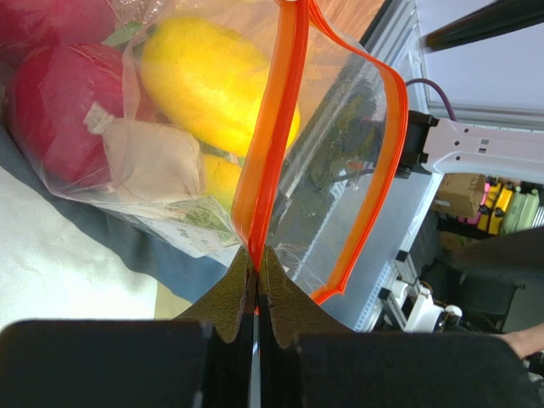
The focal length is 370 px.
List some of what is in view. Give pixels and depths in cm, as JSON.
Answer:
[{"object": "zipper", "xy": [279, 127], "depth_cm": 11.8}]

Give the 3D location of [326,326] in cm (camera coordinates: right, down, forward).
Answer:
(1.2, 2.6, 7.9)

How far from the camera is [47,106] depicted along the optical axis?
0.517 feet

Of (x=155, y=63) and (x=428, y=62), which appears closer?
(x=155, y=63)

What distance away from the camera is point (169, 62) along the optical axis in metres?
0.167

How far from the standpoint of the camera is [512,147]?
16.45 inches

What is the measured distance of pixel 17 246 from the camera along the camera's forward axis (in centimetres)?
15.4

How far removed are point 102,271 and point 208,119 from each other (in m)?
0.103

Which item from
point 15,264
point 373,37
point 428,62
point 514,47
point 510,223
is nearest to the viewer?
point 15,264

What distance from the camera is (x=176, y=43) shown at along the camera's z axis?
0.167 metres

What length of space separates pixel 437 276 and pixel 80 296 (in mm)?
3530

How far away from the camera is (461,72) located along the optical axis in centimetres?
76.5

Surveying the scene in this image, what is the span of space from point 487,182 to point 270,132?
4306 mm

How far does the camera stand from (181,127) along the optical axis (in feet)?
0.575

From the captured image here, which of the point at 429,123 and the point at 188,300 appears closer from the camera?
the point at 188,300

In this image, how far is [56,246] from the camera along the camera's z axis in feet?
0.568

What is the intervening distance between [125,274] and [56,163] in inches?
3.29

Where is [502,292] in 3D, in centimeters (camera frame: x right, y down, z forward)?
(197.9, 75.8, 319.9)
